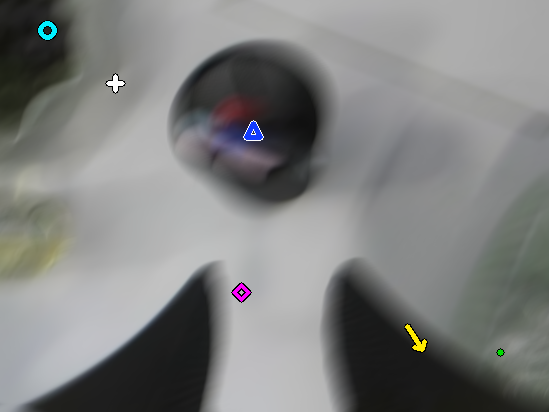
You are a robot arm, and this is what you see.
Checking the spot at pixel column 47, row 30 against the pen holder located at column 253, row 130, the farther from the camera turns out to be the spot at pixel column 47, row 30.
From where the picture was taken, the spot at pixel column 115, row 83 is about 35.4cm away.
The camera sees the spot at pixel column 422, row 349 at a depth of 7.8cm.
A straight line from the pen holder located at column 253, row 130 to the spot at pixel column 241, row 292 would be 14.1cm long.
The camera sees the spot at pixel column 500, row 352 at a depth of 26.0cm.
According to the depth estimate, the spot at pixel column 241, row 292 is 30.9cm from the camera.
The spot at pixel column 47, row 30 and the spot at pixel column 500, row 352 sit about 39.5cm from each other.
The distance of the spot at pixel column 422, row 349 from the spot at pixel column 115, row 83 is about 34.1cm.
